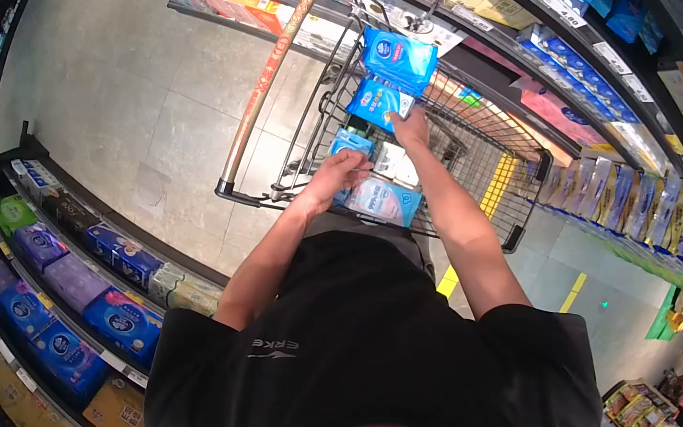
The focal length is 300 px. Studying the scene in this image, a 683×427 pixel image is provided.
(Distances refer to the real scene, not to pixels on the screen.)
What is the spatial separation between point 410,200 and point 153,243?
153.4 centimetres

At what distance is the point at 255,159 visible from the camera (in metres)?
1.37

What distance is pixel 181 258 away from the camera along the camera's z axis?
59.14 inches

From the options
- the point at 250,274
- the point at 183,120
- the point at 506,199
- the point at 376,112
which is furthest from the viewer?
the point at 183,120

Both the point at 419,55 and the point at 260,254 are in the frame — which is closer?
the point at 260,254

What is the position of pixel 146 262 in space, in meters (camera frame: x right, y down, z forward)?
(-0.978, 0.261, 1.225)

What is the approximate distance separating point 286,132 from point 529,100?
3.447 ft

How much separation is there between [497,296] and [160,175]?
1.63 m

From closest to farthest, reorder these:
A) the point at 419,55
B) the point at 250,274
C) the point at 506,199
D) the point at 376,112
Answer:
the point at 250,274
the point at 419,55
the point at 376,112
the point at 506,199

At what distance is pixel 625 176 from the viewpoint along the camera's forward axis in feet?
2.04

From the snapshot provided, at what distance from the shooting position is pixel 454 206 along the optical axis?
0.40 meters

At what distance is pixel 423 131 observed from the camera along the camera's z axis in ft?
1.76

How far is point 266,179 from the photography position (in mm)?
1382

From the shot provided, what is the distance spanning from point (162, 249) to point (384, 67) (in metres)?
1.56

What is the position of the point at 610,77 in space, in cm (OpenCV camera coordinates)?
(49.9, -25.0, 33.4)

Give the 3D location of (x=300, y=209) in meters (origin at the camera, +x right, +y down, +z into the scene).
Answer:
(-0.066, -0.006, 0.479)

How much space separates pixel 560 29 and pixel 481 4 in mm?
169

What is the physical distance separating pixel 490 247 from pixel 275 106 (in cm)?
122.5

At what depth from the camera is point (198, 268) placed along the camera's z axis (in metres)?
1.52

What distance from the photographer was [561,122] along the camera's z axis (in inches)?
29.75

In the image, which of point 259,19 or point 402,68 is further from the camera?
point 259,19

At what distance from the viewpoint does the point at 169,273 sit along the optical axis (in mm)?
1281
